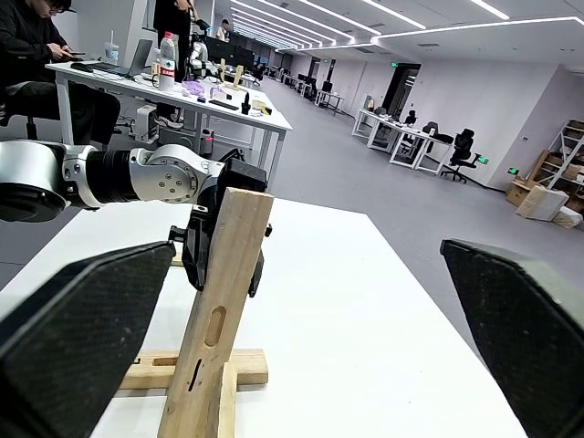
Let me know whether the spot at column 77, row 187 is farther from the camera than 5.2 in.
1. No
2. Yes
2
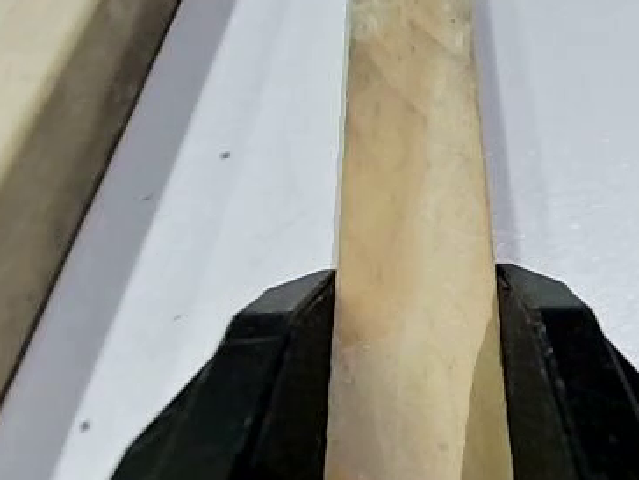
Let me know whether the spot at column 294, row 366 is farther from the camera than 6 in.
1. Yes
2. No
2
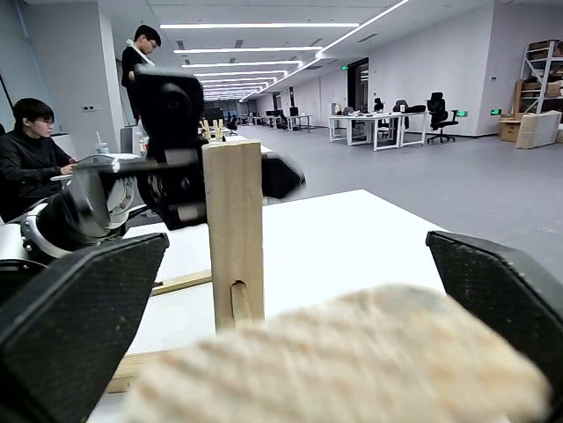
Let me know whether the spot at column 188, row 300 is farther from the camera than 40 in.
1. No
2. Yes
1
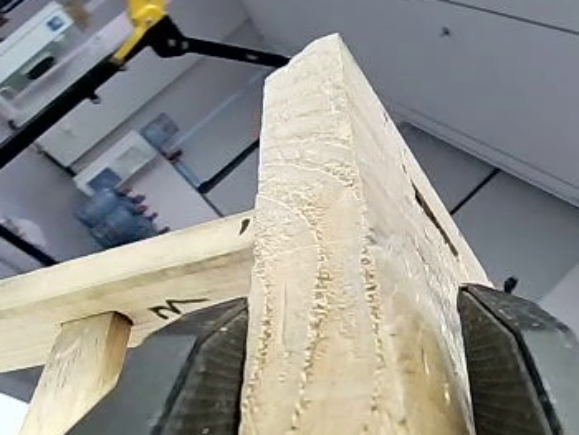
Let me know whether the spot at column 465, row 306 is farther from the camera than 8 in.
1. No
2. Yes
1
